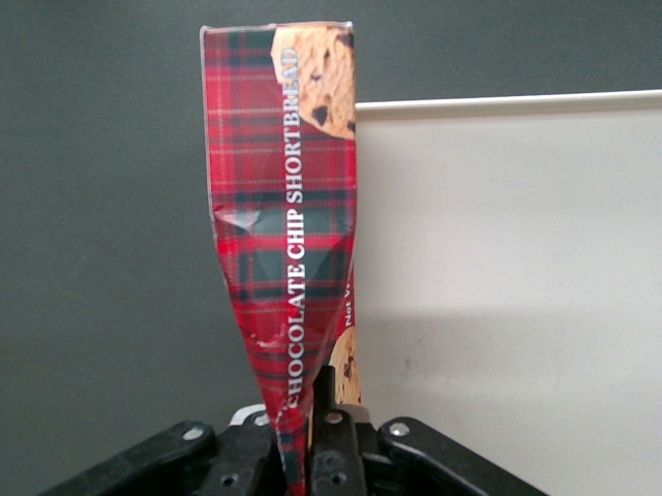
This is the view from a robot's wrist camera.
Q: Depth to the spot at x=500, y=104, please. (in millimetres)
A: About 199 mm
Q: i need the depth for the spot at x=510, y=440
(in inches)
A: About 8.6 in
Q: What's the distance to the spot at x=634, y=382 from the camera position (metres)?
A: About 0.215 m
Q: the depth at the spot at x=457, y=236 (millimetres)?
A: About 206 mm
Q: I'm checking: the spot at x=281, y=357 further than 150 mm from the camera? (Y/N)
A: N
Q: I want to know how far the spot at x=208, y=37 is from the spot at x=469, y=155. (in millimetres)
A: About 147 mm
